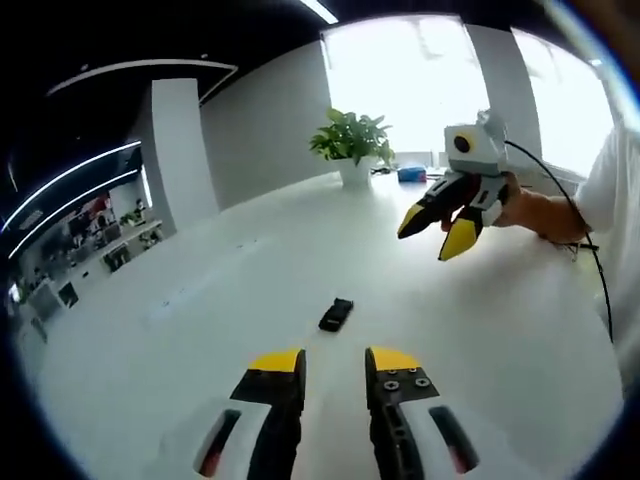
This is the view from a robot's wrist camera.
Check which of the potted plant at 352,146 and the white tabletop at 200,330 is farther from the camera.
The potted plant is further away.
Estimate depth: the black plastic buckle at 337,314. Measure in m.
Somewhere near 0.200 m.
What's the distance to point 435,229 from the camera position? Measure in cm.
Around 35.5 cm.
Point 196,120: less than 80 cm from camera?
No.
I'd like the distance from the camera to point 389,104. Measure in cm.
Close to 174.0 cm.
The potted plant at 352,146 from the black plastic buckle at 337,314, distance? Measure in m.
0.743 m or so.
